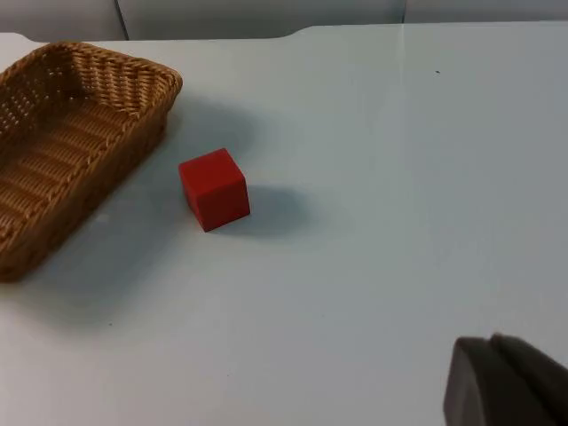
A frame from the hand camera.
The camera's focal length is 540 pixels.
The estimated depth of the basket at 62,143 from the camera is 603 mm.
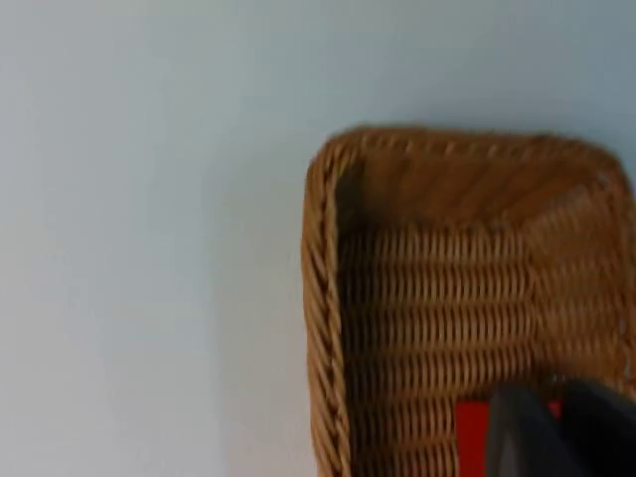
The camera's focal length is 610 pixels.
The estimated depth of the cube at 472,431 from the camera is 329 mm.
